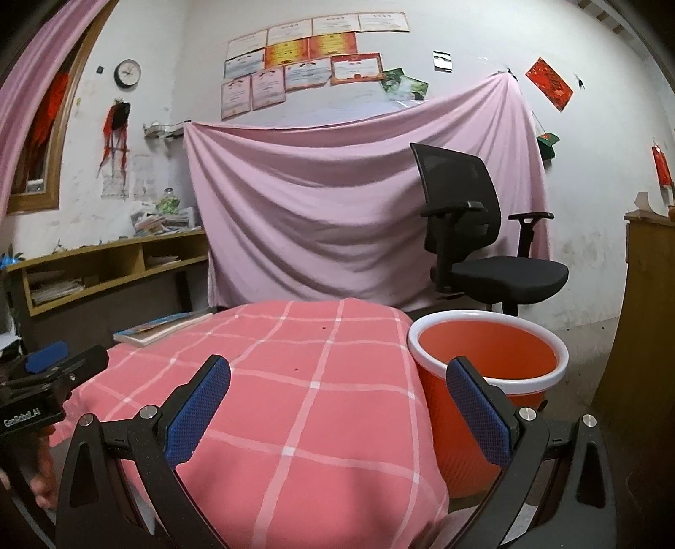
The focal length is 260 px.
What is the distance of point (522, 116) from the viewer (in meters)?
0.884

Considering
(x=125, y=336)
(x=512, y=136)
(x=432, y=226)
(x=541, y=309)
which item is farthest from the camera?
(x=541, y=309)

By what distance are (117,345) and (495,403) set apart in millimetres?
555

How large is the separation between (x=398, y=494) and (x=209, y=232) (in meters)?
1.314

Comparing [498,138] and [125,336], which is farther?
[498,138]

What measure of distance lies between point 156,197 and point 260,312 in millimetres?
1287

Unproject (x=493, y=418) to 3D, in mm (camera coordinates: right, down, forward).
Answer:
(51, 44, 63)

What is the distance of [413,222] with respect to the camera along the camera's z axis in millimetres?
1123

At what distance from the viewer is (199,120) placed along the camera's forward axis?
1206mm

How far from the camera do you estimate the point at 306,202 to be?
1.168 m

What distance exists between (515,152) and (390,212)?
766 mm

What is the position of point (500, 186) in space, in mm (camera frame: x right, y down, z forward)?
(808, -466, 1019)

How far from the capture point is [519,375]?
379mm

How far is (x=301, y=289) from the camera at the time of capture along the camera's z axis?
1.247 meters

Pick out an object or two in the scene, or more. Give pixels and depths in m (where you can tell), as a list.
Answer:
- black office chair (500, 273): 0.677 m
- wooden cabinet (650, 321)

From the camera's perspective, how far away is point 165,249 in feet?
3.561

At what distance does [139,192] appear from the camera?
107.7 centimetres
